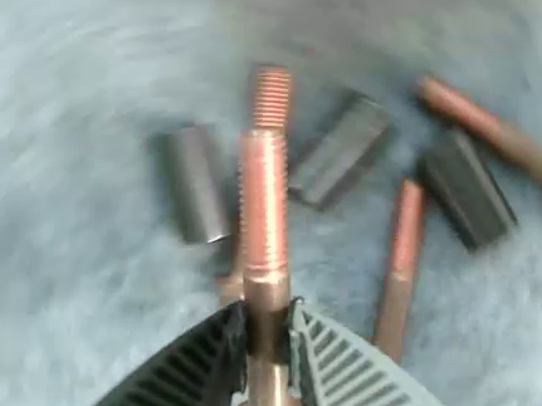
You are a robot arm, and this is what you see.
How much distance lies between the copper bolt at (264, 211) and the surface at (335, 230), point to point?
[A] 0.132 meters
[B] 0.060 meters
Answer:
B
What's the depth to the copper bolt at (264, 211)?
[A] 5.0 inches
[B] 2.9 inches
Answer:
A
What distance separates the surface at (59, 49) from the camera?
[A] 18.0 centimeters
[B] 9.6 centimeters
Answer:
A
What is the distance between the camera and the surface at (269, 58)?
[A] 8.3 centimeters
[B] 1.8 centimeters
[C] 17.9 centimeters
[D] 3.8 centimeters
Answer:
C
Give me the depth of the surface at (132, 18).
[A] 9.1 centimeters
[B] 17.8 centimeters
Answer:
B
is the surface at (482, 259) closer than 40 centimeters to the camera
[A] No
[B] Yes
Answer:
B
